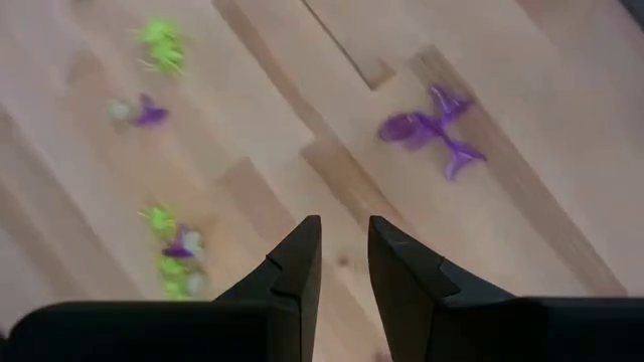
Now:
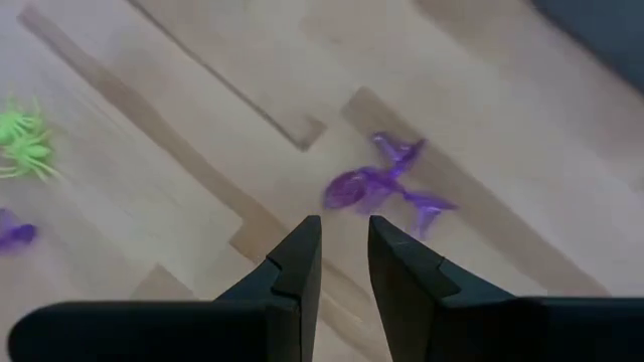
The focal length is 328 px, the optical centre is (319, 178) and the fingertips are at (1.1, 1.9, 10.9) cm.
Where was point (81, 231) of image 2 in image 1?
[195, 120]
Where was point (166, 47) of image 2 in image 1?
out of view
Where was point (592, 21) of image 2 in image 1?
out of view
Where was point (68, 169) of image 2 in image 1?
[193, 72]
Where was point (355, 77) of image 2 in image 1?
[427, 35]
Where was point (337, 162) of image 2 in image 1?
[396, 103]
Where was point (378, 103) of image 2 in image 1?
[441, 59]
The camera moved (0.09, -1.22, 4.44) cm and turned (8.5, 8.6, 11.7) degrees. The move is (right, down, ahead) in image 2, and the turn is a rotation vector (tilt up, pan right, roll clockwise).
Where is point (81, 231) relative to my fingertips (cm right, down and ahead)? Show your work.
Same point in image 1: (195, 120)
Lens distortion: small
Corrected for the turn = (195, 120) rotated by (-8.5, -8.6, -11.7) degrees = (132, 200)
Disparity in x = 132 - 81 = 51 px
Pixels from centre = 132 - 319 = -187 px
Depth = (focal length · move right - pixels from centre · move ahead) / disparity = (328 · 0.09 - (-187) · 4.44) / 51 = (29.52 - (-830.28)) / 51 = 859.8 / 51 = 16.9 cm
Right of the camera ≈ -12.5 cm
Down from the camera ≈ 2.8 cm
From the fingertips = (right, down, depth) - fingertips = (-12.5, 2.8, 16.9) - (1.1, 1.9, 10.9) = (-13.6, 0.9, 6.0) cm
Between the fingers? no
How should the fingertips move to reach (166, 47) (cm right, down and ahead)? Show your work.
Same point in image 1: out of view, so can't triangulate
Depth by eye ≈ 16.0 cm
Right of the camera = (x - centre x) · depth / focal length = (166 - 319) · 16.0 / 328 = -7.5 cm
Down from the camera = (y - centre y) · depth / focal length = (47 - 178) · 16.0 / 328 = -6.4 cm
From the fingertips = (right, down, depth) - fingertips = (-7.5, -6.4, 16.0) - (1.1, 1.9, 10.9) = (-8.6, -8.3, 5.1) cm
Between the fingers? no
